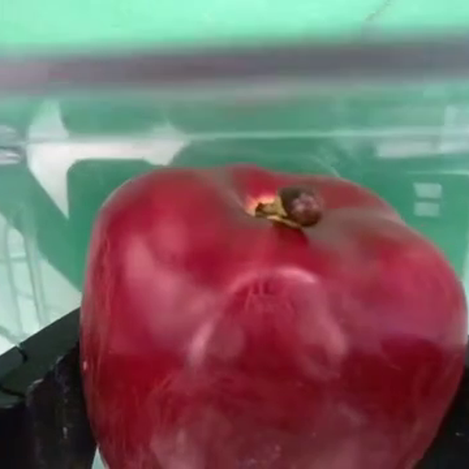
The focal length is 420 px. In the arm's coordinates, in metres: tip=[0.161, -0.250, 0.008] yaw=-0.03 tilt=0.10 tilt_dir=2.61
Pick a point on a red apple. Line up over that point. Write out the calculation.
Red apple: pixel (272, 325)
Going straight down, the gripper lands at: (237, 312)
Gap right in the image ≈ 0.005 m
Gap up in the image ≈ 0.021 m, after correcting for the viewing angle (in raw pixels, the point is below the landing spot)
Image right, in the arm's axes = (cos(yaw), sin(yaw)) = (cos(-0.03), sin(-0.03)) = (1.000, -0.030)
Image up, in the arm's axes = (-sin(yaw), cos(yaw)) = (0.030, 1.000)
Move = gap right × image right + gap up × image up = 0.005 × (1.000, -0.030) + 0.021 × (0.030, 1.000) = (0.006, 0.021) m
New position = tip + move = (0.161, -0.250) + (0.006, 0.021) = (0.167, -0.229) m
Distance to move = √(0.006² + 0.021²) = 0.022 m
Lined up already (within 0.02 m)? 0.022 ≥ 0.02, so no
